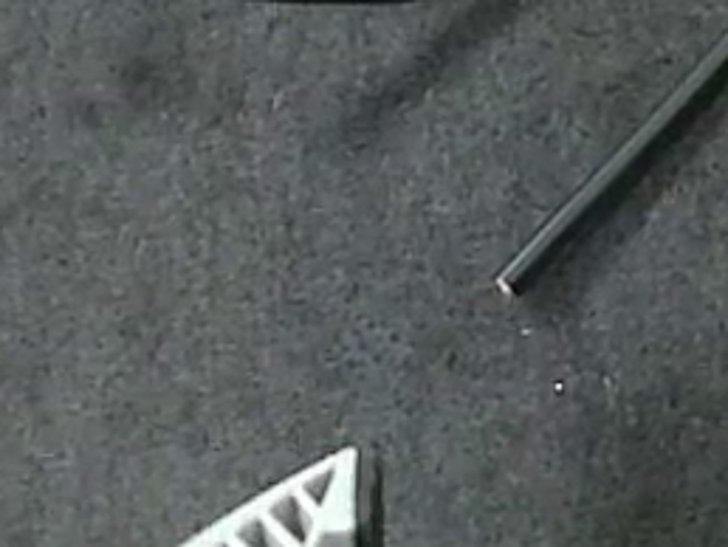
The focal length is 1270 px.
What's the camera's distance to the surface at column 100, row 57, in inches? No need to be exact. Tell me briefly. -> Estimated at 10 inches.
What's the camera's distance to the surface at column 136, row 15, in inches? No need to be exact. Tell me briefly. -> Estimated at 10 inches.
What's the camera's distance to the surface at column 66, row 80, in inches? No need to be exact. Tell me briefly. -> Estimated at 10 inches.
What's the camera's distance to the surface at column 627, row 294, in inches? No need to be exact. Tell me briefly. -> Estimated at 8 inches.
